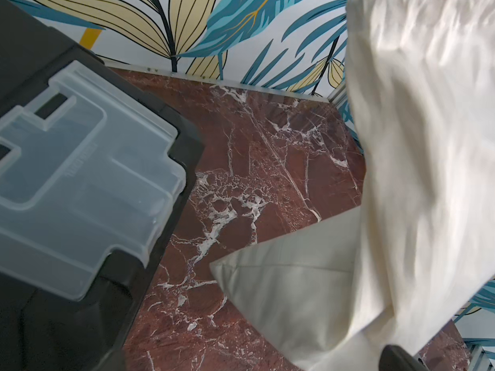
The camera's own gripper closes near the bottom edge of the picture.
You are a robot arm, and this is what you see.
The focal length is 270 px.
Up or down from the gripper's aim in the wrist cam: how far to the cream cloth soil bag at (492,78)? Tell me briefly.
Nudge it 8.2 cm up.
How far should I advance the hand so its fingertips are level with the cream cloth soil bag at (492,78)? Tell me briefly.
About 6.0 cm, forward only.
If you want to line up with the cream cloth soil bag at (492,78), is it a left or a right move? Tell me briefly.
I'd say right.
